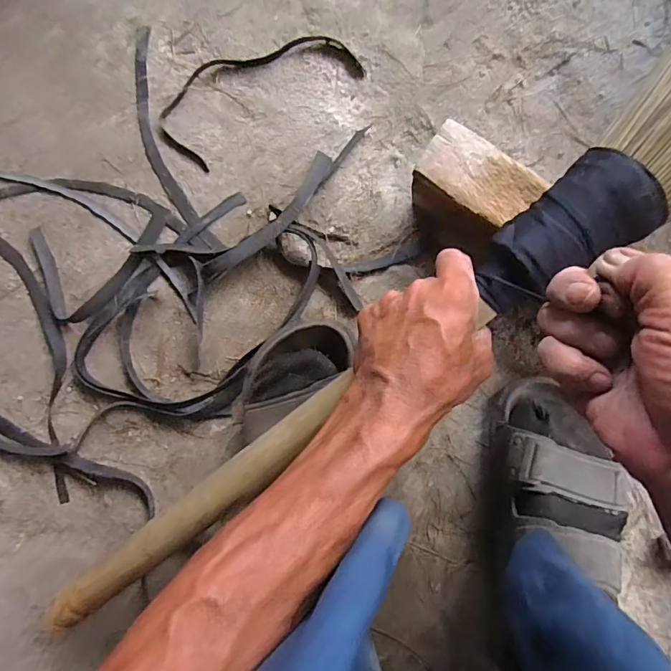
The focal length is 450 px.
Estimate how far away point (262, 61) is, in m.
0.458
